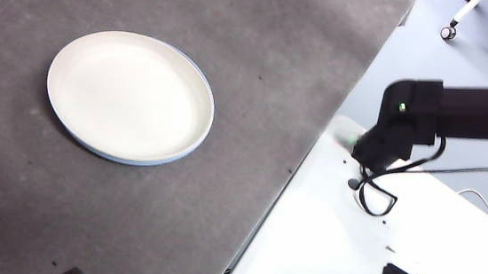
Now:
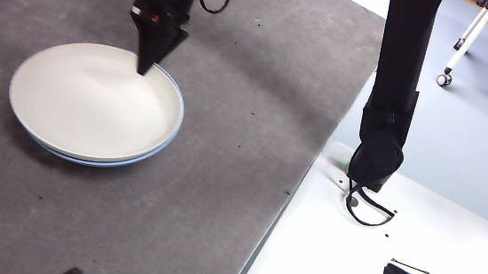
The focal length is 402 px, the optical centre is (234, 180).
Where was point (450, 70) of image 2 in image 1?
[456, 23]
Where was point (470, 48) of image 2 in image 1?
[481, 1]
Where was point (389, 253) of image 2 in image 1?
[384, 241]
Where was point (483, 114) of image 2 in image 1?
[481, 75]
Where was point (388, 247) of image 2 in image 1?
[384, 235]
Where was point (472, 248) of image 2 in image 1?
[463, 239]
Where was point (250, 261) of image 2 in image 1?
[247, 241]
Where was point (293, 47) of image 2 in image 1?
[308, 0]
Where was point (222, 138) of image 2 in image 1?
[226, 105]
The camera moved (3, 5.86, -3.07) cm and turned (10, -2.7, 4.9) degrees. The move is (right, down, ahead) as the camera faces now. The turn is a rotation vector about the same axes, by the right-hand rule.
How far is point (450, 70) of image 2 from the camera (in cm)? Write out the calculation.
Match in image 1: (456, 23)
Lens distortion: small
Corrected for the turn = (456, 23) rotated by (-10, 2.7, -4.9) degrees = (457, 78)
Parallax in y = 78 - 70 = 8 px, too small to triangulate
Depth by eye ~ 220.4 cm
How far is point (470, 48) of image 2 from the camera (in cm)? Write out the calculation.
Match in image 1: (481, 1)
Lens distortion: small
Corrected for the turn = (481, 1) rotated by (-10, 2.7, -4.9) degrees = (478, 56)
Parallax in x = 478 - 470 = 8 px, too small to triangulate
Depth by eye ~ 249.9 cm
